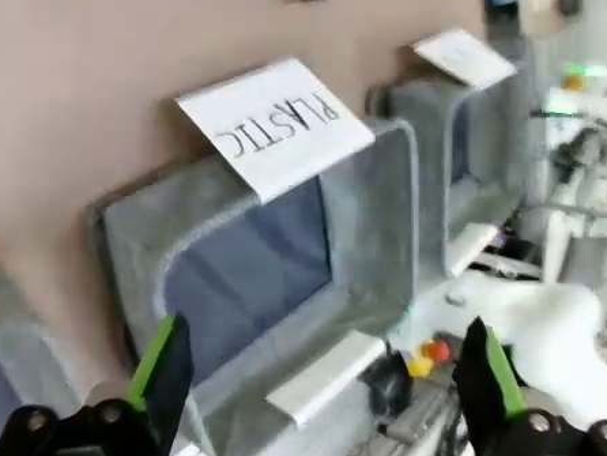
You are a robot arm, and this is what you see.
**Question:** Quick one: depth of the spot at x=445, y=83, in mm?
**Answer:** 544mm

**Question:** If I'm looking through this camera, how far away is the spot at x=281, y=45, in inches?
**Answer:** 17.2in

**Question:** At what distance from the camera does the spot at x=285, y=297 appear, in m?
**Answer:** 0.502m

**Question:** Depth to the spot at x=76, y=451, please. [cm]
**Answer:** 9.2cm

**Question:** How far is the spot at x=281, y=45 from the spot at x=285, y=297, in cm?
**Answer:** 24.9cm

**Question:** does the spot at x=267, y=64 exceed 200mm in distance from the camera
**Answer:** Yes

